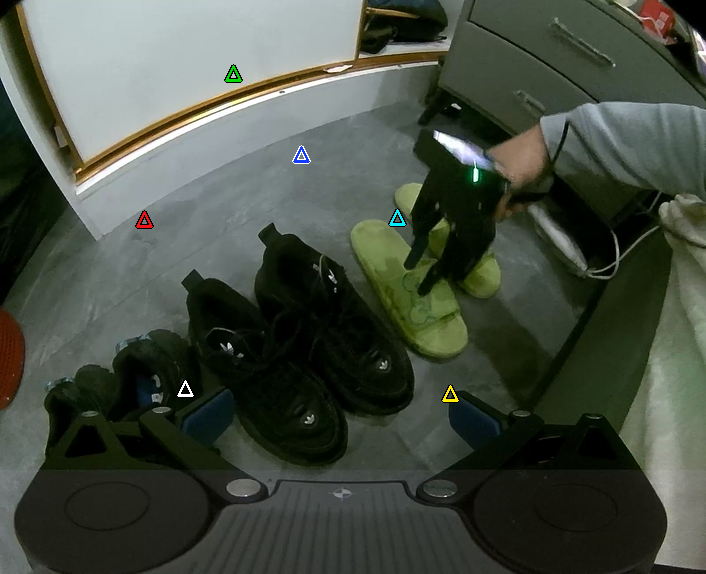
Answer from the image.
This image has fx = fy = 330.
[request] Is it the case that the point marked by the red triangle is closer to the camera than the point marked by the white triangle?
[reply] No.
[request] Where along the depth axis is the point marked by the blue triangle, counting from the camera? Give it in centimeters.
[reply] 57.4
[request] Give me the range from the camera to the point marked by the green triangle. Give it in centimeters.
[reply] 42.1
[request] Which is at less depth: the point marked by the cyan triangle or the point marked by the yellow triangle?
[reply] point marked by the yellow triangle
